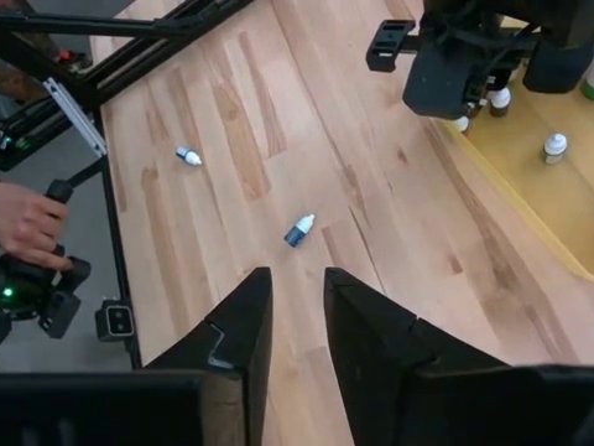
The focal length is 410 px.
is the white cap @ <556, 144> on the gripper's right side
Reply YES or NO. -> YES
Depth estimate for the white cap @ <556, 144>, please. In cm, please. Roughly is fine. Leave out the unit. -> 39
